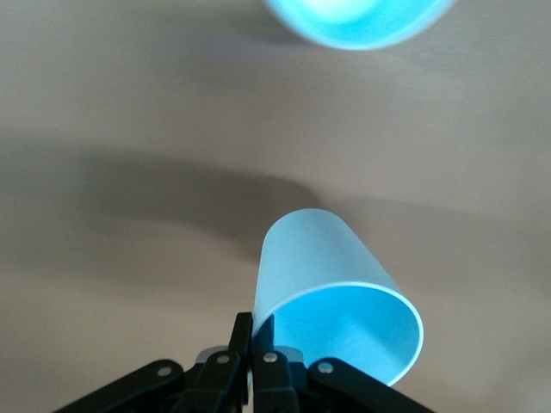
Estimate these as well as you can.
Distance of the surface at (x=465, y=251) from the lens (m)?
About 0.252 metres
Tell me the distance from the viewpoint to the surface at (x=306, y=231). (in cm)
About 17.3 centimetres
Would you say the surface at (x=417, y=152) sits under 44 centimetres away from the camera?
Yep
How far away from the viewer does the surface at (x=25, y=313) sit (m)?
About 0.324 metres
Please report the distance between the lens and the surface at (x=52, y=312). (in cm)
About 32.1 centimetres
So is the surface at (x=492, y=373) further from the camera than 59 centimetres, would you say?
Nope
